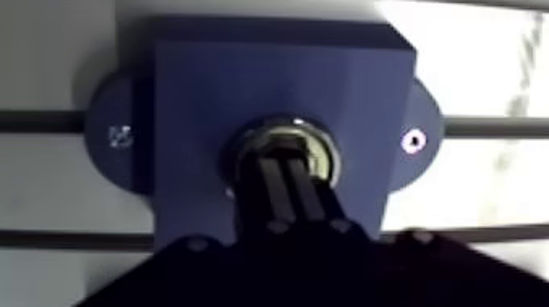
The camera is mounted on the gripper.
1. what is distance of the spot at pixel <44, 183> to the camera
I need it in m.
About 0.205 m.
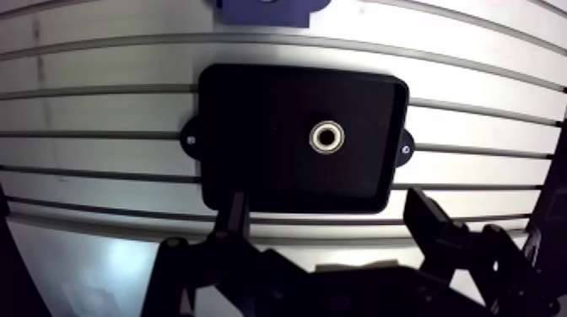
2. what is distance of the bearing near <326, 136> to the camera
I need it in m.
About 0.314 m.
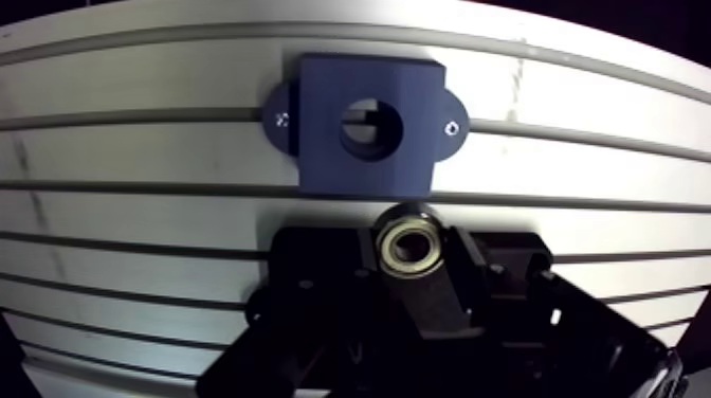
3. what is distance of the spot at pixel <187, 320> to the camera
I need it in m.
About 0.309 m.
